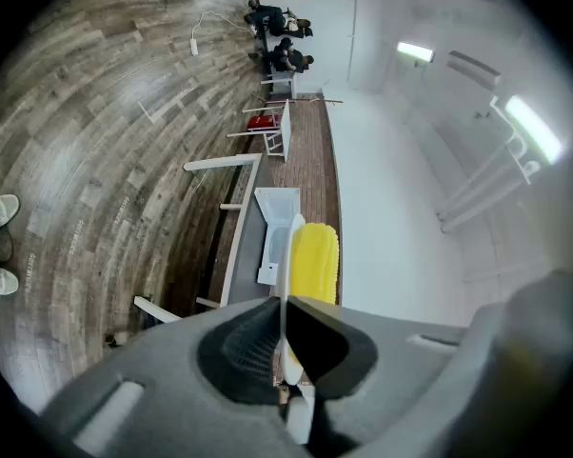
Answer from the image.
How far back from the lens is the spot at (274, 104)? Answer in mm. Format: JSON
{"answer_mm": 2496}
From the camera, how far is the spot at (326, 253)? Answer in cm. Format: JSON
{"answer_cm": 15.2}
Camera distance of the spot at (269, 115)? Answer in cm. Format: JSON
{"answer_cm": 219.2}
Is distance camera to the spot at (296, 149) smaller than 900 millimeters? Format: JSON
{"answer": false}
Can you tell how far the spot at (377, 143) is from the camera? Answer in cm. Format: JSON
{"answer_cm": 182.5}
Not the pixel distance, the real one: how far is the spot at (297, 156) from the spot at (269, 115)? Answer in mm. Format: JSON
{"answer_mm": 1109}
